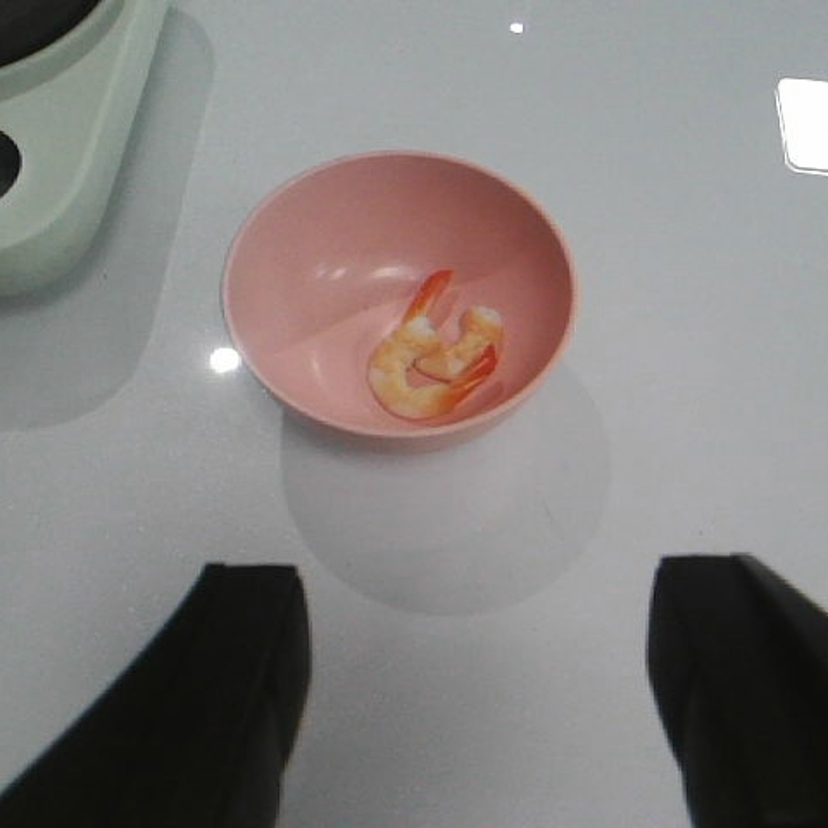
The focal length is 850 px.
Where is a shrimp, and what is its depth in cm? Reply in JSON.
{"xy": [411, 340], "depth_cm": 35.6}
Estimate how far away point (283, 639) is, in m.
0.09
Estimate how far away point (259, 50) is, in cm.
46.5
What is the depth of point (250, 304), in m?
0.33
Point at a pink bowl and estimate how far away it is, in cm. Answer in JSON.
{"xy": [332, 257], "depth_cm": 36.4}
